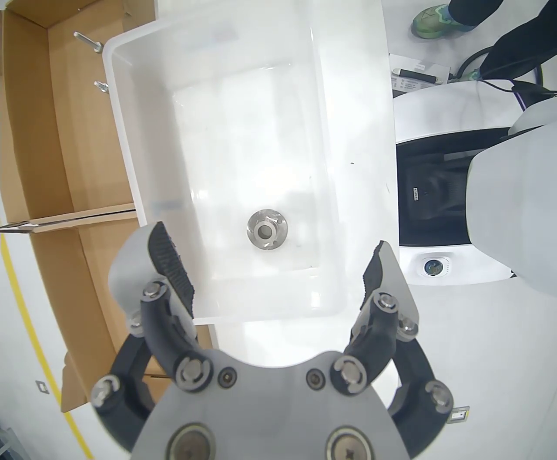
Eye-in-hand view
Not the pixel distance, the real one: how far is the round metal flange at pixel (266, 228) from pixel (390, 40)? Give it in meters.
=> 1.071 m
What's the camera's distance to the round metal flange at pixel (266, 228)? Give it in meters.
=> 0.269 m
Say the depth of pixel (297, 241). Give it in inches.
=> 11.3 in
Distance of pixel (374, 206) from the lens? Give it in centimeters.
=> 26.5 cm
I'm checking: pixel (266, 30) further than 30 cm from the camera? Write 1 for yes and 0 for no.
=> 0
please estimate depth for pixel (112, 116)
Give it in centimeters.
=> 29.2 cm
